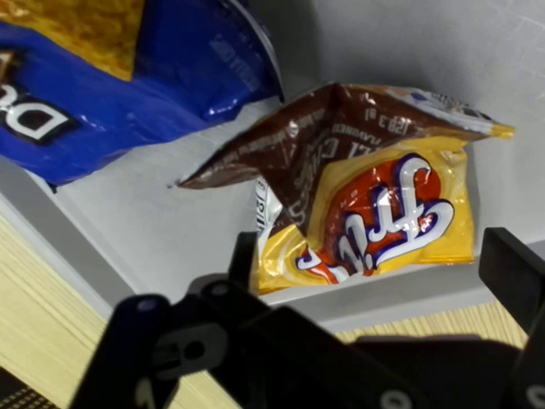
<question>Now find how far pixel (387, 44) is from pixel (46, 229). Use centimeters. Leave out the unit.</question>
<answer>20.2</answer>
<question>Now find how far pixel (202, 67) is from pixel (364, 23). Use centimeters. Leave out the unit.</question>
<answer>6.9</answer>
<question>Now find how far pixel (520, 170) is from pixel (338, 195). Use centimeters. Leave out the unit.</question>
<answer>8.8</answer>
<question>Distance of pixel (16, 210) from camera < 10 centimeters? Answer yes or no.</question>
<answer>no</answer>
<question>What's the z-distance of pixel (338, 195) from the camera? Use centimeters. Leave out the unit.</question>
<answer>17.5</answer>
